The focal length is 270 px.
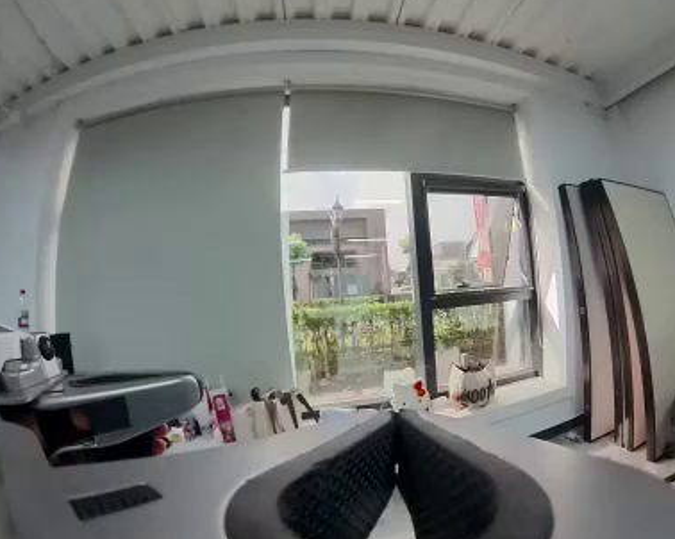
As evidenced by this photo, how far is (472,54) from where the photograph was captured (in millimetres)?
1533

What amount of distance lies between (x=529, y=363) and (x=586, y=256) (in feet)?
3.236

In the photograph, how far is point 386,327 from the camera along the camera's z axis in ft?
5.729

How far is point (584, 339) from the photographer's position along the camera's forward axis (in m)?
1.297

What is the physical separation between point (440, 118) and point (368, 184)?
797 millimetres

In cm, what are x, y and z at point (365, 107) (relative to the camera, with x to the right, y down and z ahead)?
(16.2, -116.8, 178.6)

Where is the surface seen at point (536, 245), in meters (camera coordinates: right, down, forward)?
(1.520, -0.199, 1.718)

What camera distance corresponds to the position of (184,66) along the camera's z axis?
159.8 cm

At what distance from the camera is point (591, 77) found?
152.1cm

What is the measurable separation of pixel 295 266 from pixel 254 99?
1257 millimetres

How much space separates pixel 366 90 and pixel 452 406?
2.286m

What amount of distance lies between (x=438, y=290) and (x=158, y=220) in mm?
1976

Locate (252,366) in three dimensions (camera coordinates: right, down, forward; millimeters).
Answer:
(-548, 605, 1661)

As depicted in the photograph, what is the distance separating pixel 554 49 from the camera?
1395mm

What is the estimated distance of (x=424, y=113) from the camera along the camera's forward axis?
1.798m

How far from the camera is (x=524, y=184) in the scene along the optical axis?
70.72 inches

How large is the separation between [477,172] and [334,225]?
44.98 inches

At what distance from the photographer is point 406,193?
70.40 inches
